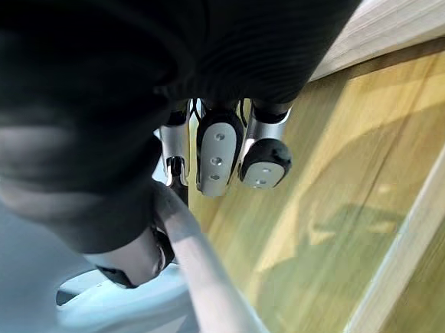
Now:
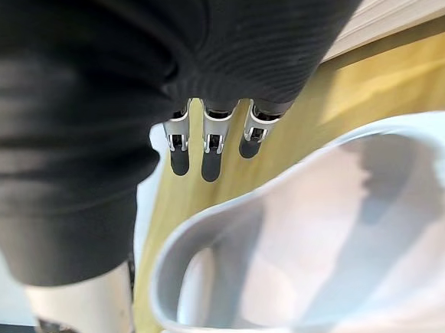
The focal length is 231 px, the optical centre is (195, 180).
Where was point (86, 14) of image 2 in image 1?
on the gripper
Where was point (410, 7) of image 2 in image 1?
[392, 30]
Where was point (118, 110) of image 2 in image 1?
on the gripper
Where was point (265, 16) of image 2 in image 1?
on the gripper
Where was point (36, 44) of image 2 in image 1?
on the gripper
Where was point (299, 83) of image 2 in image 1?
on the gripper
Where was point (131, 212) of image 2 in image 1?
on the gripper
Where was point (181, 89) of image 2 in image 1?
on the gripper
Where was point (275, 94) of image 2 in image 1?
on the gripper
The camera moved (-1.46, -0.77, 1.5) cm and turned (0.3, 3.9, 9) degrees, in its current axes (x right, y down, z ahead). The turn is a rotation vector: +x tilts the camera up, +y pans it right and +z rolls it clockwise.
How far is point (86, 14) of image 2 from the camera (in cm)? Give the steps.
Same point in image 1: it moves with the camera, so can't triangulate
Depth ≈ 3.4 cm
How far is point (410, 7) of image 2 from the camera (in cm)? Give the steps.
Same point in image 1: (392, 30)
Lens distortion: too large to triangulate
Depth ≈ 7.7 cm
